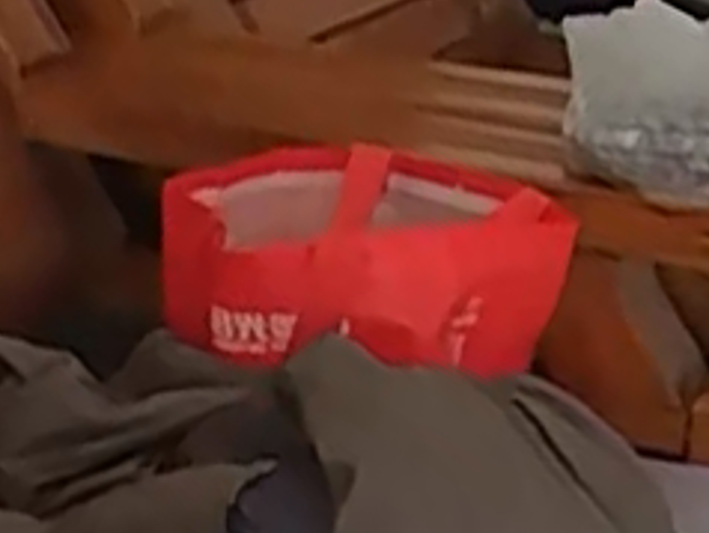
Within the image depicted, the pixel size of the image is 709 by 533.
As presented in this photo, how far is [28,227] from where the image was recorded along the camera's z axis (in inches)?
44.15

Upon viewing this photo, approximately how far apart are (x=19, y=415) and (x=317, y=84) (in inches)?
17.25

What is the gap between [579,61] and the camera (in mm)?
1128

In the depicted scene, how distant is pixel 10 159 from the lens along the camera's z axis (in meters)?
1.13

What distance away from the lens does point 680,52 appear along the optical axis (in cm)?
107.3

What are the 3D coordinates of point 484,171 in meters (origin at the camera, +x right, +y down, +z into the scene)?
(0.079, -0.058, 1.010)

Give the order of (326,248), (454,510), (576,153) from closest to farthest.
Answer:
(454,510) < (326,248) < (576,153)

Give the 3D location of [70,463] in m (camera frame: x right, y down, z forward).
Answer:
(-0.134, 0.093, 0.787)

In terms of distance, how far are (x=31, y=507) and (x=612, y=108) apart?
41.9cm

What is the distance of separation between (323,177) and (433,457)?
375 millimetres

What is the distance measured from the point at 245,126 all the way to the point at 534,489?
0.55 meters

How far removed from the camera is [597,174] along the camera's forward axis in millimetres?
964

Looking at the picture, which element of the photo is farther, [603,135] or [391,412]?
[603,135]

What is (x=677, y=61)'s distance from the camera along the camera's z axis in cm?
108.0

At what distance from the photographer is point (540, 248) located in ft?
2.98

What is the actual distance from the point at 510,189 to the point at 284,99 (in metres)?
0.24

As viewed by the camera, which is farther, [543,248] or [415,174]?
[415,174]

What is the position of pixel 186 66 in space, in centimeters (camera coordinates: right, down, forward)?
(-12.4, -14.7, 123.2)

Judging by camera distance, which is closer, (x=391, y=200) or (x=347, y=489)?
(x=347, y=489)

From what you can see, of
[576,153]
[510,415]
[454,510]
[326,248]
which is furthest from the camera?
[576,153]

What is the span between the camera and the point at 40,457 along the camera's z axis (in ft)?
2.62

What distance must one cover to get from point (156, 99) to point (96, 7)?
6.46 inches

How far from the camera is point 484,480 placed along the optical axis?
639mm
